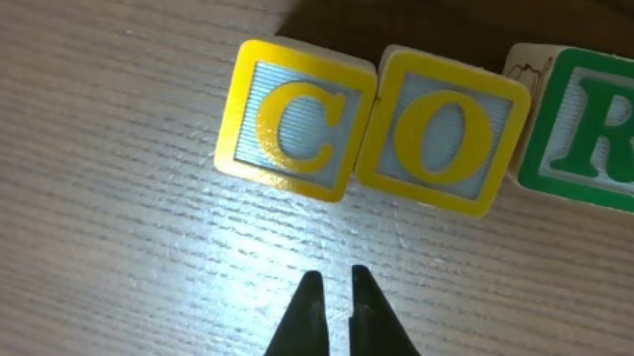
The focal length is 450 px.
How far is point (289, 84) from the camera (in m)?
0.092
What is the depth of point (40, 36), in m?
0.127
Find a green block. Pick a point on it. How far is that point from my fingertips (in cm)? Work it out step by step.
Where the fingertips would meet: at (323, 308), depth ~ 9.5 cm
Green block: at (619, 106), depth ~ 8.7 cm
Ahead = object depth - fingertip depth = 8.7 - 9.5 = -0.8 cm
Right of the fingertips ~ 5.8 cm
Down from the fingertips ~ -4.2 cm
Distance = sqrt(ahead**2 + right**2 + down**2) = sqrt((-0.8)**2 + 5.8**2 + (-4.2)**2) = 7.2 cm
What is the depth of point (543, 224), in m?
0.125
